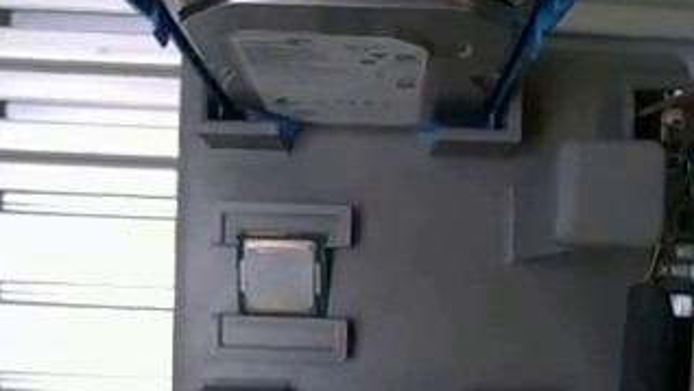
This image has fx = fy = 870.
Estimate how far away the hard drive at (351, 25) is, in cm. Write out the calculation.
Real span ≈ 11.0 cm
Opposite edges: (146, 13), (542, 37)
Span in the image = √((542 - 146)² + (37 - 13)²) = 397 px
Depth = focal length · real span / span in the image = 870 · 11.0 / 397 = 24.1 cm
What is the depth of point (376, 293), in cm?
36.4
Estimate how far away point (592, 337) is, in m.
0.365
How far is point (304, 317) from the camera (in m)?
0.357
